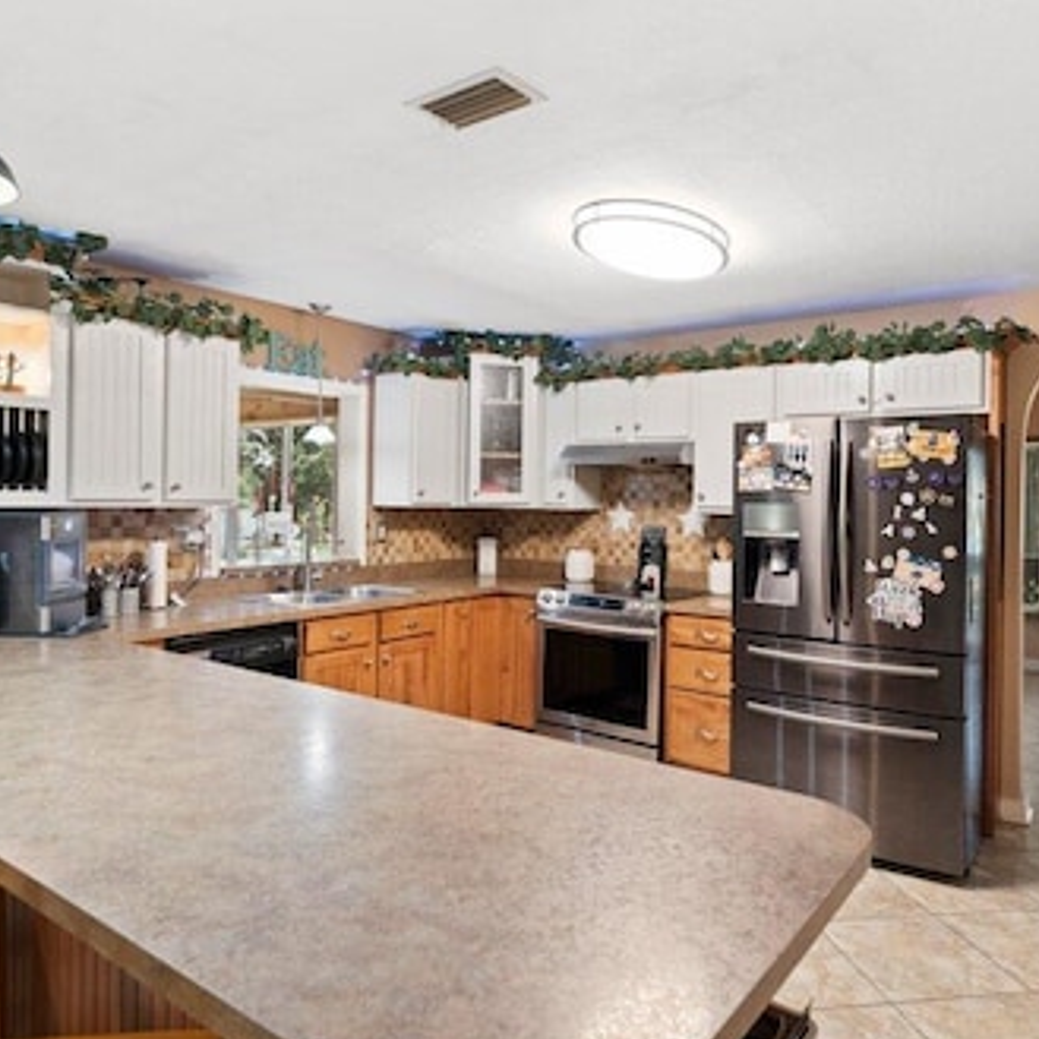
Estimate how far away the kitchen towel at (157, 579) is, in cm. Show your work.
Edges: (156, 539), (157, 611)
Real size ≈ 30.3 cm
Size in pixels = √((157 - 156)² + (611 - 539)²) = 72 px
Focal length ≈ 900 px
Depth = focal length · real size / size in pixels = 900 · 30.3 / 72 = 378.8 cm
